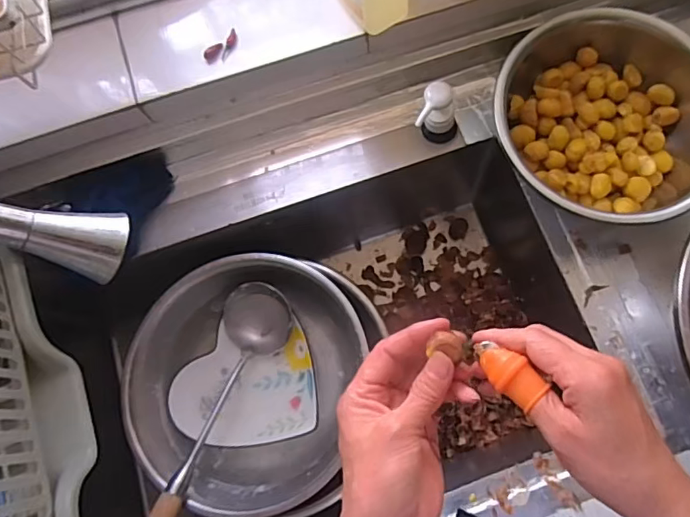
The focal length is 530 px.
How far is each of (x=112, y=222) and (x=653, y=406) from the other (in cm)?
53.9

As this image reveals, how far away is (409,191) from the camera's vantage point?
32.04 inches

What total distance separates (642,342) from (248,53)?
0.560m

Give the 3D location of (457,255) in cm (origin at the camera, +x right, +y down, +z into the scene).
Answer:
(17.4, -0.7, 80.0)

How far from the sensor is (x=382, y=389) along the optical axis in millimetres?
349

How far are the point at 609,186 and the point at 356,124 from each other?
0.305 m

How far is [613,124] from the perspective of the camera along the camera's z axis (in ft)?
1.884

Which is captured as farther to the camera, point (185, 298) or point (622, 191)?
point (185, 298)

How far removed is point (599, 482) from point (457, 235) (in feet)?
1.794

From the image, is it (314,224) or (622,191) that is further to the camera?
(314,224)

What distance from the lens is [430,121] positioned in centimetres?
60.5

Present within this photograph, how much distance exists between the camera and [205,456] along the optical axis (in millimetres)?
682

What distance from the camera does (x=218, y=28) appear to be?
0.625 metres

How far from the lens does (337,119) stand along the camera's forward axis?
2.163 feet

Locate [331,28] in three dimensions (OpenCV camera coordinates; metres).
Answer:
(-0.013, -0.276, 0.624)

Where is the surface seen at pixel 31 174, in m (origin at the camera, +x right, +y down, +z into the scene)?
(-0.345, -0.096, 0.626)

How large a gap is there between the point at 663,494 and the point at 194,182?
572mm

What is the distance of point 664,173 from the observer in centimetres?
57.3

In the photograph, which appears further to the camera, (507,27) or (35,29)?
(507,27)

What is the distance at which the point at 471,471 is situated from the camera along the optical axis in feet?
2.268

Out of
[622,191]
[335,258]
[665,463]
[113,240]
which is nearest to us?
[665,463]

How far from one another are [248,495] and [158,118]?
43.5cm

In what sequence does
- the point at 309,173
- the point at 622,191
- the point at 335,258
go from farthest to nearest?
1. the point at 335,258
2. the point at 309,173
3. the point at 622,191
